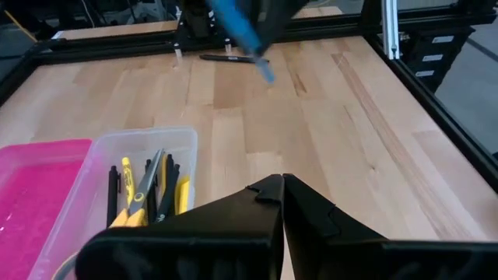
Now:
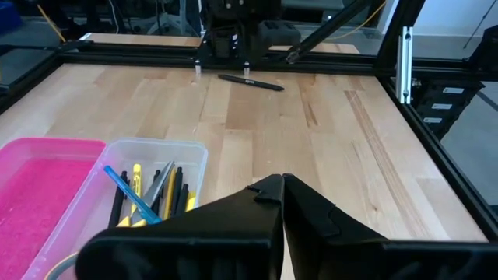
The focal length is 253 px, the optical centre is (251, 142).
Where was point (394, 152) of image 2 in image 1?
[388, 110]
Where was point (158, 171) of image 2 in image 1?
[148, 161]
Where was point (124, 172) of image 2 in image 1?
[114, 166]
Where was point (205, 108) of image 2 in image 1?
[191, 91]
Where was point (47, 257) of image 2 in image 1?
[49, 259]
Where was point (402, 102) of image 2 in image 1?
[391, 58]
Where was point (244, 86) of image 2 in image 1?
[228, 64]
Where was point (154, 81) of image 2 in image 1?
[135, 71]
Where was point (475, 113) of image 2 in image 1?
[466, 61]
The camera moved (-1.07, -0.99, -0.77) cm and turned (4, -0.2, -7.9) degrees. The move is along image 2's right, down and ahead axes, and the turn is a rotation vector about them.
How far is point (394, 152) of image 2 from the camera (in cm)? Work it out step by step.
Same point in image 1: (388, 110)
Lens distortion: small
Without the rotation = (388, 110) rotated by (-4, 0.2, 7.9) degrees = (391, 147)
Shift in y = 147 - 152 = -5 px, too small to triangulate
Depth by eye ≈ 39.5 cm
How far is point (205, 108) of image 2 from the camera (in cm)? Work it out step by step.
Same point in image 1: (191, 91)
Lens distortion: small
Without the rotation = (191, 91) rotated by (-4, 0.2, 7.9) degrees = (199, 102)
Shift in x = 199 - 205 = -6 px, too small to triangulate
Depth by eye ≈ 45.7 cm
